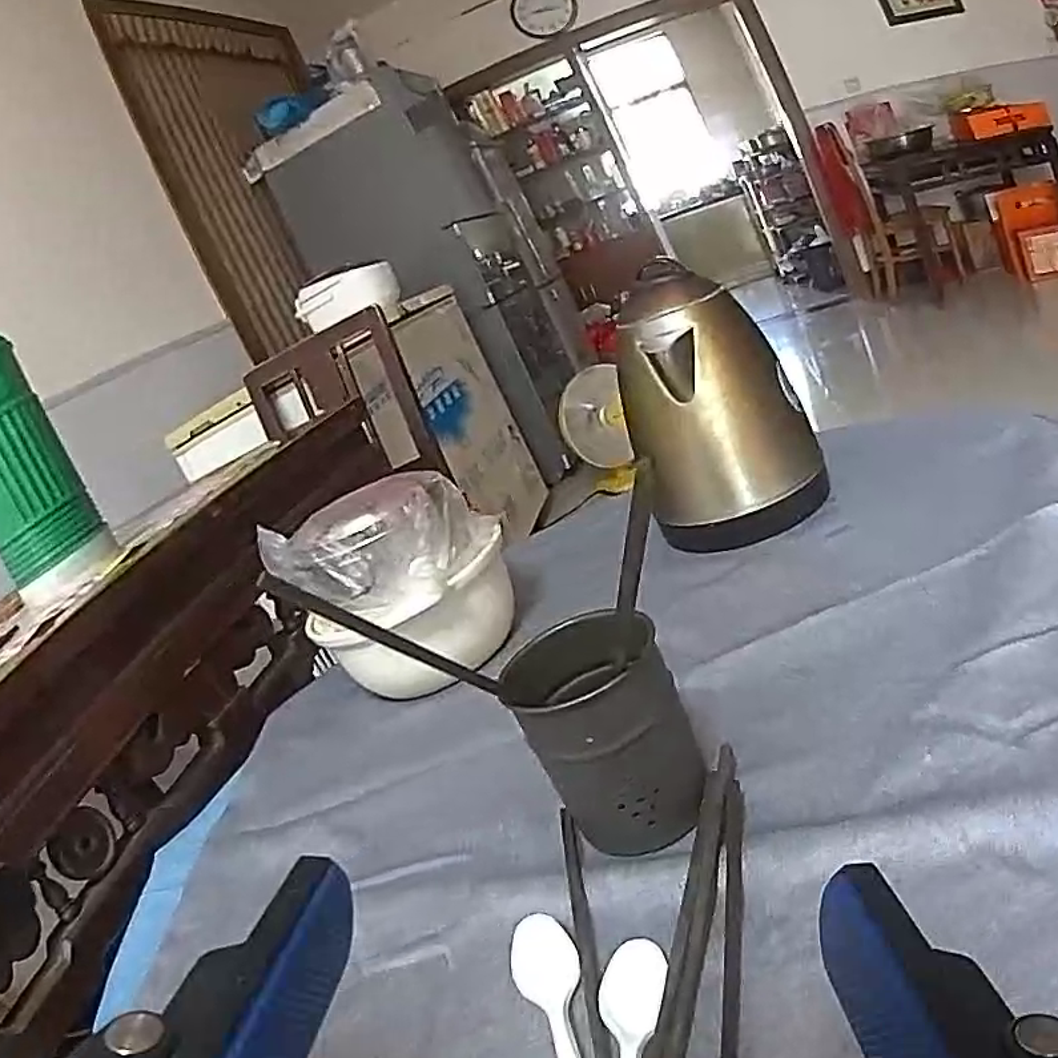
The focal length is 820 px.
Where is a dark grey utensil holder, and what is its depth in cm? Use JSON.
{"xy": [647, 803], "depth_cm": 38.8}
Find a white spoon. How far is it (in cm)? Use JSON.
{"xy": [632, 982], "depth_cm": 32.8}
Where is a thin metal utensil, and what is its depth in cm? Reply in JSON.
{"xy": [699, 892], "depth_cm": 36.0}
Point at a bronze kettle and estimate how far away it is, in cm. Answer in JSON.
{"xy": [729, 442], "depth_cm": 61.7}
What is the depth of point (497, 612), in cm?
65.9
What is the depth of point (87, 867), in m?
0.549
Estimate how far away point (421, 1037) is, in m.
0.353
